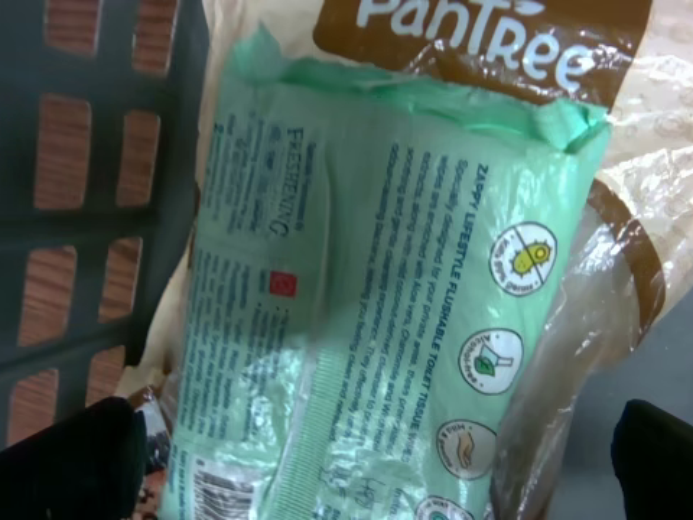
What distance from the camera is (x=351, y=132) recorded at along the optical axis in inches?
3.39

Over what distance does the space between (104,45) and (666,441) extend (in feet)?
0.47

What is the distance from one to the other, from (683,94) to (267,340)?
10.3 centimetres

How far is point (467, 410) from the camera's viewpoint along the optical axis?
88mm

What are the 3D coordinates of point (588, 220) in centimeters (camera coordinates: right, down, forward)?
(5.6, -0.9, 10.6)

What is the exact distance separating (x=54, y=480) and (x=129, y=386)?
8.2cm

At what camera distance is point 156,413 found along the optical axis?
0.15 meters

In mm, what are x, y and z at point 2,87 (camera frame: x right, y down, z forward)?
(-69, -35, 96)

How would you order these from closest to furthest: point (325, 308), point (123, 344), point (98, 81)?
point (325, 308)
point (98, 81)
point (123, 344)

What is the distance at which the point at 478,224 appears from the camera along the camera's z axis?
0.263 ft

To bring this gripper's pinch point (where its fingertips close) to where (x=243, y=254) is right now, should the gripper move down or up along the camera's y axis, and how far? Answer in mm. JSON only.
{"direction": "up", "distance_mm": 35}

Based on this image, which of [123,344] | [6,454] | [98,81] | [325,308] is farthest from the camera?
[123,344]

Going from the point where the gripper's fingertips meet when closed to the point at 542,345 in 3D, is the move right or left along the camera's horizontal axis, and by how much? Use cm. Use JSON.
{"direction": "right", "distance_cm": 4.4}

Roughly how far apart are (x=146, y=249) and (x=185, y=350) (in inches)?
2.13

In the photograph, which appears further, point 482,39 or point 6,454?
point 482,39

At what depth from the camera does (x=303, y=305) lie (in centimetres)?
9.5

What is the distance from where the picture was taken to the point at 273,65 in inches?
3.73

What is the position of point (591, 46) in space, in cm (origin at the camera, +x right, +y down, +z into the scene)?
(5.2, -4.6, 9.8)

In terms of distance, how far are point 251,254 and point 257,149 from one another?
0.069 ft

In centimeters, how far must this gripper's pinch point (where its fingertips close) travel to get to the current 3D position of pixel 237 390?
2.8

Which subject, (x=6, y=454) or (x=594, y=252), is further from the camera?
(x=594, y=252)

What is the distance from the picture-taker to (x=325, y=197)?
0.292 feet

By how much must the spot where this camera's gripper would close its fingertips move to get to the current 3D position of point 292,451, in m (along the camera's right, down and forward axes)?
(-0.014, 0.008, 0.007)

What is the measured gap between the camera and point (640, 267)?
108 millimetres

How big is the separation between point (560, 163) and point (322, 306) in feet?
0.17

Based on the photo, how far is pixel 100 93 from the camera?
4.56 inches

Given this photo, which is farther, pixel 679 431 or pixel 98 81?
pixel 98 81
